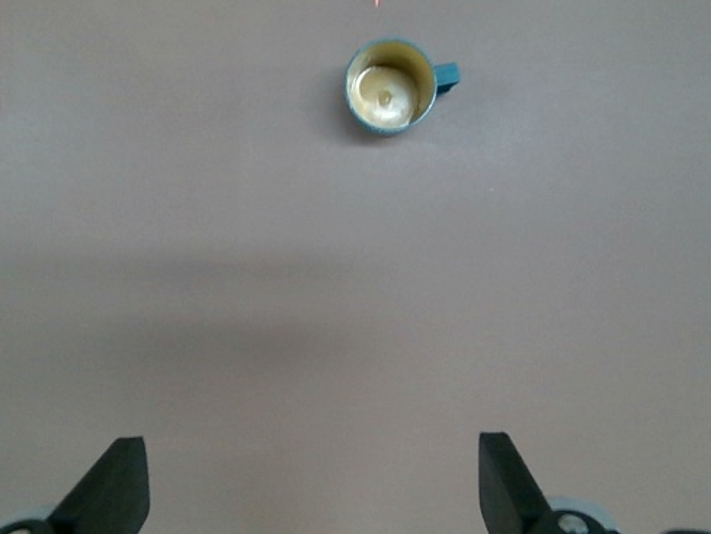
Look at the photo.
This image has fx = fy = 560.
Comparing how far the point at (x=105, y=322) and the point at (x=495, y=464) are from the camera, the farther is the point at (x=105, y=322).
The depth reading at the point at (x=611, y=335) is 24.2 inches.
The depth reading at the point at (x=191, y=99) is 23.1 inches.
